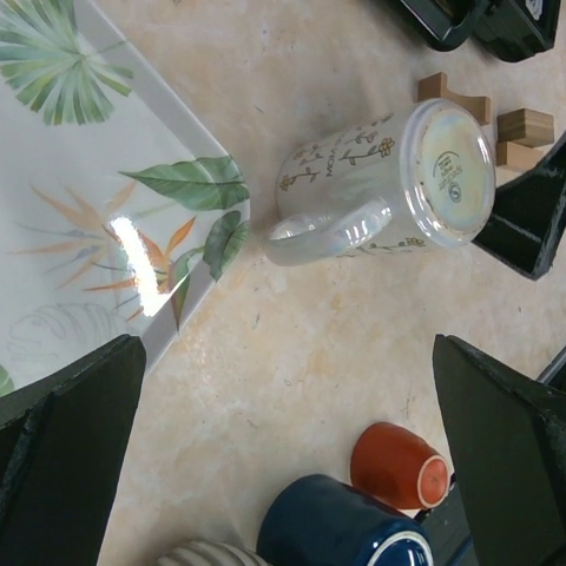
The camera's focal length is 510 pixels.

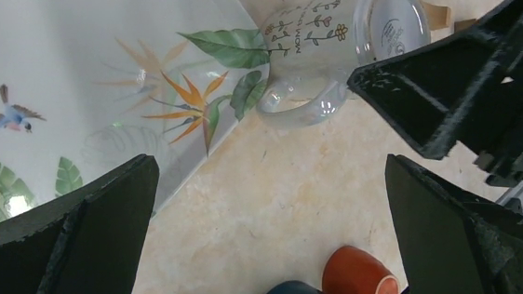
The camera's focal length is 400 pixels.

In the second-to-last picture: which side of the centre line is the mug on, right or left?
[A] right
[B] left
[A]
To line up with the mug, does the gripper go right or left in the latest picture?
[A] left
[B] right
[B]
